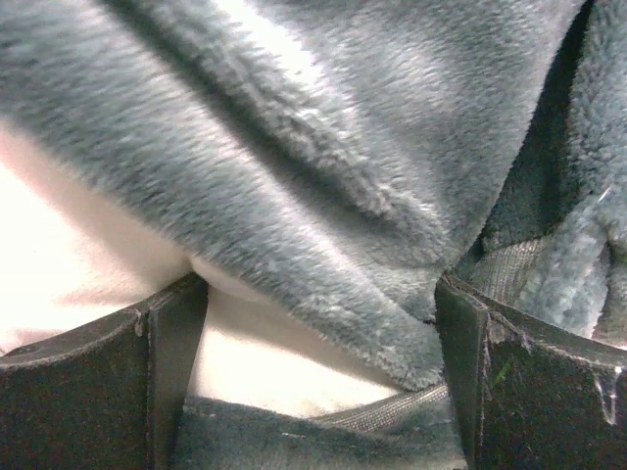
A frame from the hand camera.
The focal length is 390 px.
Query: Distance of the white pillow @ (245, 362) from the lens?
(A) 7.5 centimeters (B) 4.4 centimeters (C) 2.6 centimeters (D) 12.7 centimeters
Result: D
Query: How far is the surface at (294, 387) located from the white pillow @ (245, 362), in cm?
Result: 1.8 centimeters.
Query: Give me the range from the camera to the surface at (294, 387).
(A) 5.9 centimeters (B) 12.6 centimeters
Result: B
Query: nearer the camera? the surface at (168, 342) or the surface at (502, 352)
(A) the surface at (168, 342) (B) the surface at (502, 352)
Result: B
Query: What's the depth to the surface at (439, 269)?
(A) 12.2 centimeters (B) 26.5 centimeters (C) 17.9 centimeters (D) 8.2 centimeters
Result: A
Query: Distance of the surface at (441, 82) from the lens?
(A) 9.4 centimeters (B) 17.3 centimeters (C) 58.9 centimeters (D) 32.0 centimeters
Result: A
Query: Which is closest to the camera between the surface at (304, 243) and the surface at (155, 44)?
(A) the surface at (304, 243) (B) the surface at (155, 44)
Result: B
